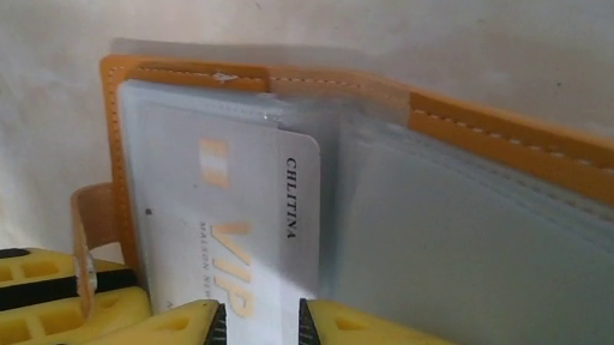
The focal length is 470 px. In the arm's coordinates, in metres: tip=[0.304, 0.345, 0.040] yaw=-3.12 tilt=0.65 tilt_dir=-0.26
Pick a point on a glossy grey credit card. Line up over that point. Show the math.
Glossy grey credit card: pixel (250, 212)
Where the gripper would land: (298, 291)
Gap right in the picture ≈ -0.013 m
Gap up in the picture ≈ 0.015 m
Picture right, in the arm's axes = (cos(yaw), sin(yaw)) = (cos(-3.12), sin(-3.12)) = (-1.000, -0.022)
Picture up, in the arm's axes = (-sin(yaw), cos(yaw)) = (0.022, -1.000)
Move = gap right × picture right + gap up × picture up = -0.013 × (-1.000, -0.022) + 0.015 × (0.022, -1.000) = (0.013, -0.015) m
Goal = tip + move = (0.304, 0.345) + (0.013, -0.015) = (0.317, 0.330) m
Length of the move = √(0.013² + (-0.015)²) = 0.01985 m
Lined up before the move (within 0.02 m)? 0.01985 < 0.02, so yes
